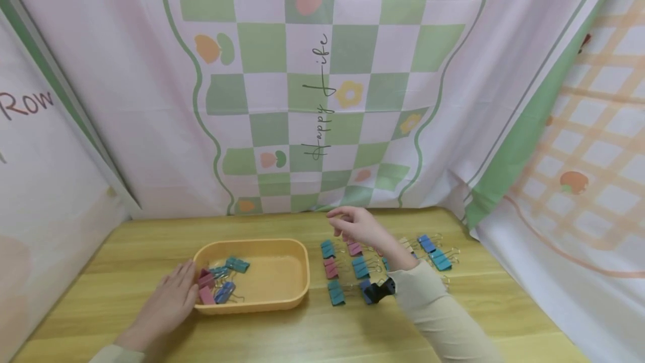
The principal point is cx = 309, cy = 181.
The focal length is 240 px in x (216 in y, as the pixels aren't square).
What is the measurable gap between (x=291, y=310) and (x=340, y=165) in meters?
0.385

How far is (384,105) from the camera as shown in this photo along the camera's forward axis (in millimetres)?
524

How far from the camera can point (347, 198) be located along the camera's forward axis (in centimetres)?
72.5

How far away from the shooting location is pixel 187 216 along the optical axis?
70.4 cm

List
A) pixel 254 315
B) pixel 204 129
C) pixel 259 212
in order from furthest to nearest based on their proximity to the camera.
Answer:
pixel 259 212
pixel 204 129
pixel 254 315

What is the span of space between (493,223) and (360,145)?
0.430 metres

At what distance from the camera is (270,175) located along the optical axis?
622 millimetres

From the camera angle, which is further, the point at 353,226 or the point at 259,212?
the point at 259,212

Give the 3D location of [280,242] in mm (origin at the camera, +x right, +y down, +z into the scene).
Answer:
(-74, 171, 606)

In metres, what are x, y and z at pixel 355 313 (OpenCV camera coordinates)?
(0.091, 0.298, 0.489)

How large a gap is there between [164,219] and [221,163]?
0.290 meters

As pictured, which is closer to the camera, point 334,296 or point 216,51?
point 216,51

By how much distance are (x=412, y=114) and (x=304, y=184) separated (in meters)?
0.328

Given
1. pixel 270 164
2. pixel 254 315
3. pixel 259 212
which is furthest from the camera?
pixel 259 212

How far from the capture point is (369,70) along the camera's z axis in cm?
47.4

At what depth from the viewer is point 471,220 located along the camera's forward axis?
2.152 feet

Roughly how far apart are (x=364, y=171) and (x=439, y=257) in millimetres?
305

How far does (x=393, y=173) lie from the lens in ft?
2.179

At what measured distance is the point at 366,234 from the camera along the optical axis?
393mm

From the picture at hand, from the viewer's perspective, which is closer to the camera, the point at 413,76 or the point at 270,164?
the point at 413,76

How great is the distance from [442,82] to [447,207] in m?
0.439

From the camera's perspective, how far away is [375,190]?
27.18 inches

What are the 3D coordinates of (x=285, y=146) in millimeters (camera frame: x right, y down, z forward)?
(-61, -95, 580)
